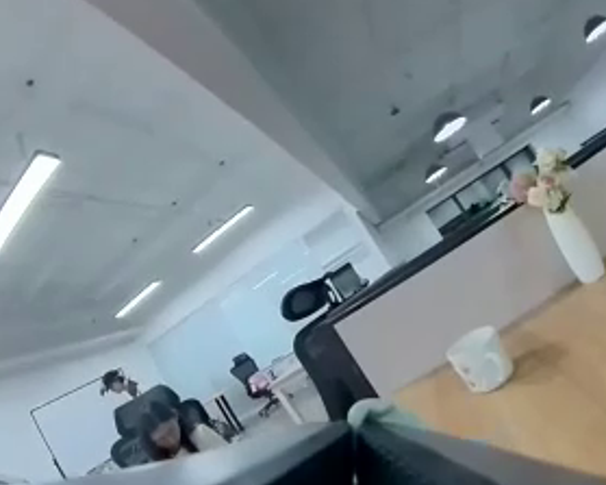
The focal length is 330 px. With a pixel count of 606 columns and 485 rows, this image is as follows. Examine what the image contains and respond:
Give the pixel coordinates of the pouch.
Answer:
[365,414]

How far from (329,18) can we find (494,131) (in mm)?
3933

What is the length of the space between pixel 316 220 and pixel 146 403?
4.216 m

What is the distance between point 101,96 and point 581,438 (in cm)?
375.3

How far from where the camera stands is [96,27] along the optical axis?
7.309 ft

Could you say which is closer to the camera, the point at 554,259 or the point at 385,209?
the point at 554,259

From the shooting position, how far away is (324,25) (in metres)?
2.968

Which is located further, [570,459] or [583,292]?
[583,292]

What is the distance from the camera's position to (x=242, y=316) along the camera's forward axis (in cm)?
533.4

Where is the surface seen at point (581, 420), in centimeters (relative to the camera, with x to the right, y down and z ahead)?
(31.3, 20.5, 26.2)

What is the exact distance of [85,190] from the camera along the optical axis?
3.636 metres

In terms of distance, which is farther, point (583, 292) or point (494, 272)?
point (494, 272)

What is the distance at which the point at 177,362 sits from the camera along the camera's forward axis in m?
5.316

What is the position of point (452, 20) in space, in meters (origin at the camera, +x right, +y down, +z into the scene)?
(1.762, -2.803, 3.384)

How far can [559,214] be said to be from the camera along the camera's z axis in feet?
1.889

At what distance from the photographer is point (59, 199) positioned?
3.436m

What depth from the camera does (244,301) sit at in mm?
5387

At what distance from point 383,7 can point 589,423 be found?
12.592 ft
